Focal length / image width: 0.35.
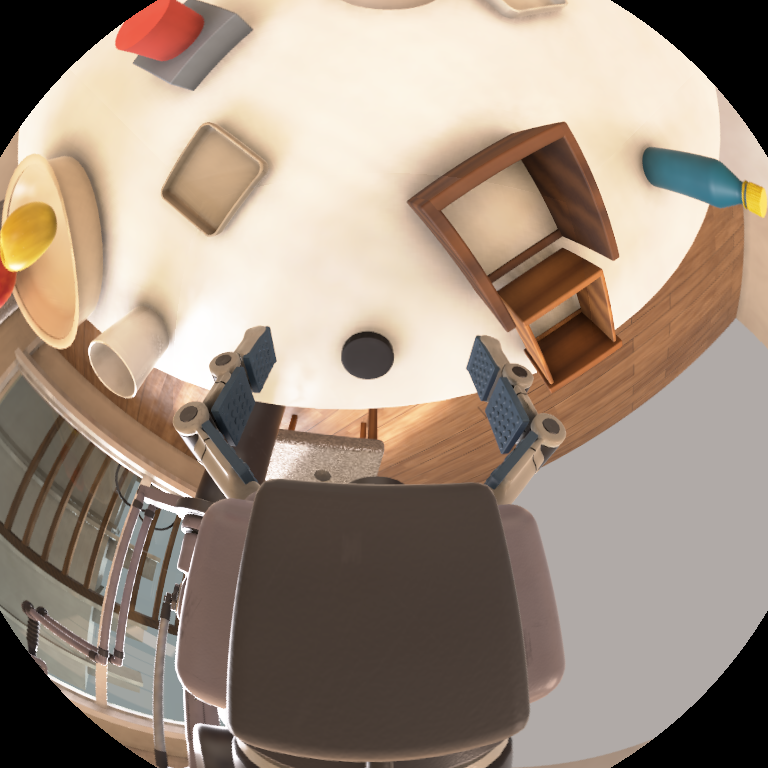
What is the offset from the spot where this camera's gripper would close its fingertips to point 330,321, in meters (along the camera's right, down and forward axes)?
(-0.052, -0.048, 0.145)

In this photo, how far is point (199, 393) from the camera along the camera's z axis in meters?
1.356

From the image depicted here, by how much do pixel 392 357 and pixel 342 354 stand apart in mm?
56

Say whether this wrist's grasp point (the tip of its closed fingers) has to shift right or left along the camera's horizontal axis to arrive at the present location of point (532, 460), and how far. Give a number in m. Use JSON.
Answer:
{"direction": "right", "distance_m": 0.058}

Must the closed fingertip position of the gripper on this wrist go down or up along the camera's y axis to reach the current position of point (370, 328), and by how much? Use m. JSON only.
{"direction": "up", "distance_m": 0.041}

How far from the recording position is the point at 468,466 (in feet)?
6.273

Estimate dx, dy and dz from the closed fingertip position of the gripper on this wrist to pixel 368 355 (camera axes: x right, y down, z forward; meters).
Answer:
(-0.011, -0.012, 0.161)

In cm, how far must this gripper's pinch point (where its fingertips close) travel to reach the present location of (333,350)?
18.0

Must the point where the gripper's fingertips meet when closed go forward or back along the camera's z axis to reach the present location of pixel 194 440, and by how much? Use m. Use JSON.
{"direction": "back", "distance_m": 0.061}

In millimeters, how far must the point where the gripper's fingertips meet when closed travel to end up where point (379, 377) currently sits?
200

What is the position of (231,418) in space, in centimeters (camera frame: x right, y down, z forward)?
(-5.9, 1.3, 9.3)

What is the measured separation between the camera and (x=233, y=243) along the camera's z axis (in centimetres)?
21.6

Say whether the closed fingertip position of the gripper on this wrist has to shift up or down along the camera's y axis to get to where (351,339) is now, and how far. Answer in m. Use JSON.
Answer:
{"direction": "up", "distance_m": 0.028}

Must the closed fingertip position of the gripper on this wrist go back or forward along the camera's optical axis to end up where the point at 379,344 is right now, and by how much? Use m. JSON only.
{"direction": "forward", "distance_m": 0.152}

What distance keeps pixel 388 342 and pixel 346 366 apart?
56 mm

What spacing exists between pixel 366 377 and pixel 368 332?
2.27 inches

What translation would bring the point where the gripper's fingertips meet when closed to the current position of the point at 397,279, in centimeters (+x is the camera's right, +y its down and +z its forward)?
(1.9, -8.4, 11.6)

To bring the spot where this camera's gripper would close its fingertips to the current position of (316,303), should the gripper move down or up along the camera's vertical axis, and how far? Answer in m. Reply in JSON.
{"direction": "up", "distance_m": 0.065}

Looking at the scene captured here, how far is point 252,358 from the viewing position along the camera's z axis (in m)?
0.109

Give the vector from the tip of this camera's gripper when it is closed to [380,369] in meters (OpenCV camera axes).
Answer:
(0.002, 0.003, 0.175)
